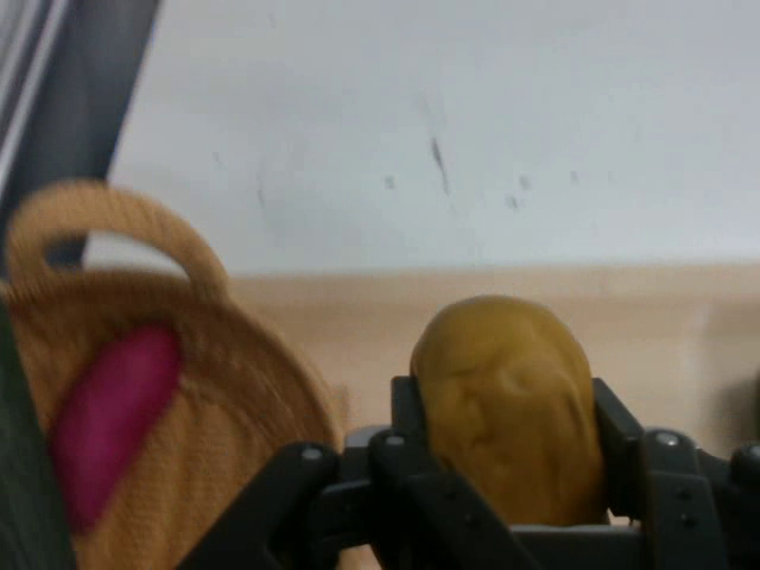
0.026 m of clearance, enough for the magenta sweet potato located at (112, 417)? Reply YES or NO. NO
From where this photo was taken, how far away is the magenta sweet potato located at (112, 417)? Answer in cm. I'd say 35.5 cm.
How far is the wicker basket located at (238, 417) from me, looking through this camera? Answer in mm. Somewhere near 382 mm.
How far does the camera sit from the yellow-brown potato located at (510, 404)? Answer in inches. I'd say 5.9 in.
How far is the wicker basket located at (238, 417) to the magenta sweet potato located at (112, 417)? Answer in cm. I get 6.2 cm.
